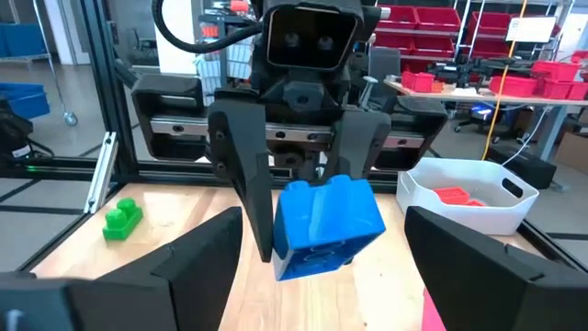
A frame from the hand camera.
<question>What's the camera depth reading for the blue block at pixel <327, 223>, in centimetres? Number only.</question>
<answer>9.4</answer>
